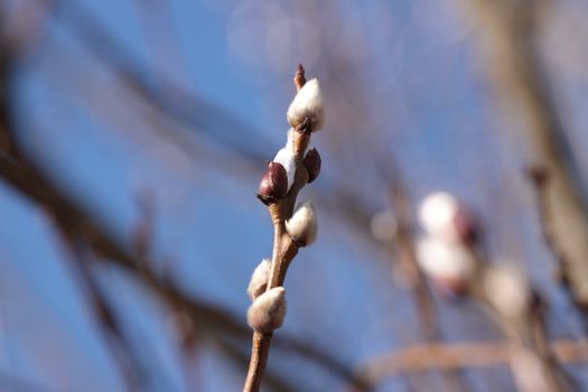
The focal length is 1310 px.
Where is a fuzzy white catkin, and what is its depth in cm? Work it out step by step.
Pixel: (445, 260)
Opposite edges: (417, 248), (474, 271)
Span in pixels = sqrt((474 - 417)^2 + (271 - 248)^2) = 61 px
Real span ≈ 1.7 cm
Distance = focal length * real span / span in pixels = 1310 * 1.7 / 61 = 36.5 cm
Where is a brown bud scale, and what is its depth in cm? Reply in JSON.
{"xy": [272, 184], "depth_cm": 22.4}
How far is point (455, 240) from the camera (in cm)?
34.8
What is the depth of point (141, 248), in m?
0.300
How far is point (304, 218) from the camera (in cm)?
22.2
